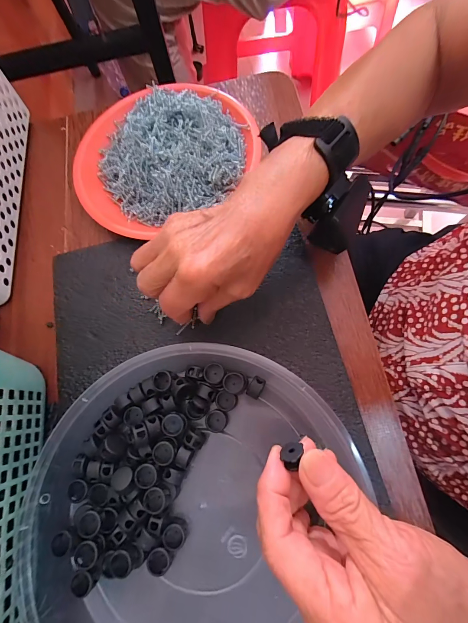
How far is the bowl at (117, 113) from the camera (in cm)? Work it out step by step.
Endpoints: (83, 208), (237, 100)
Actual size ~ 20.1 cm
Size in the image = sqrt((237 - 83)**2 + (208 - 100)**2) = 188 px
Focal length ~ 290 px
Distance = focal length * actual size / size in the image = 290 * 20.1 / 188 = 31.0 cm
